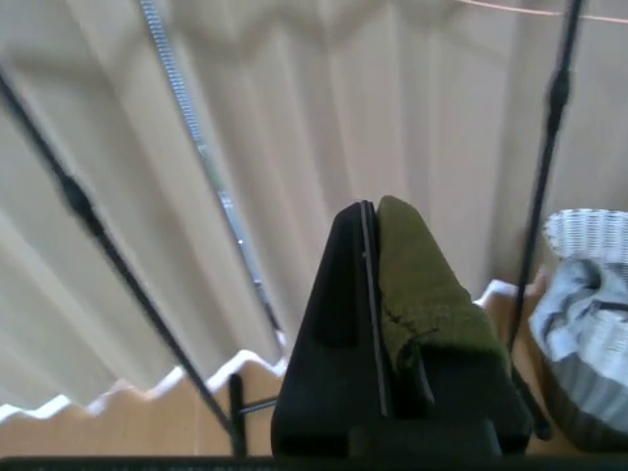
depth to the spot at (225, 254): 97.9 cm
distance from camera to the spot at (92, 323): 108.4 cm
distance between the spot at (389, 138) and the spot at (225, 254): 43.9 cm
